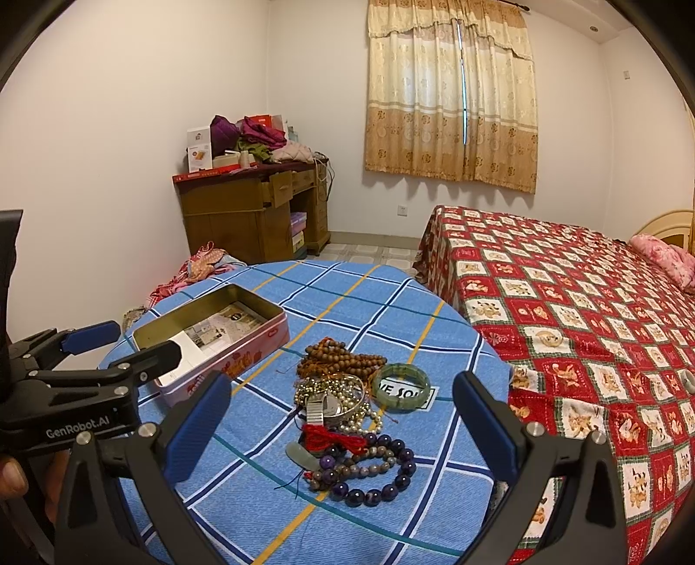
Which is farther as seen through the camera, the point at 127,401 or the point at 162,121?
the point at 162,121

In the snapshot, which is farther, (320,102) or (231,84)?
(320,102)

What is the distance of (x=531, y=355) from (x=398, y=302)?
0.783ft

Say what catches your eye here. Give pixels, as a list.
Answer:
- green bangle (401, 387)

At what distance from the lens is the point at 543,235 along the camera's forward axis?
0.921 meters

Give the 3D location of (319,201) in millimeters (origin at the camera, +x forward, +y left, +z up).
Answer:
(2082, 165, 778)

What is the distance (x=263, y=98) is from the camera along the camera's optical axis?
1830 millimetres

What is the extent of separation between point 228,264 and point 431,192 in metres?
1.723

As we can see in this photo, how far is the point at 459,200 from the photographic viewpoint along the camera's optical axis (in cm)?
203.5

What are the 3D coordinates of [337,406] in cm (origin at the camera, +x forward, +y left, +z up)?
(25.3, 0.2, -11.1)

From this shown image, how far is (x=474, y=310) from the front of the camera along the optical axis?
17.82 inches

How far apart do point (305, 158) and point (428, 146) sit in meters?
1.005

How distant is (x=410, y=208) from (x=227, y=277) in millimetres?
2001

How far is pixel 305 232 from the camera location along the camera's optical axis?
2148mm

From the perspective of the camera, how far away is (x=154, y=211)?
1.142m

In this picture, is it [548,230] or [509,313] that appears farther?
[548,230]

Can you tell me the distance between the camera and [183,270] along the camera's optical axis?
4.270ft

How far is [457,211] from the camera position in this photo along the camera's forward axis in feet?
3.803
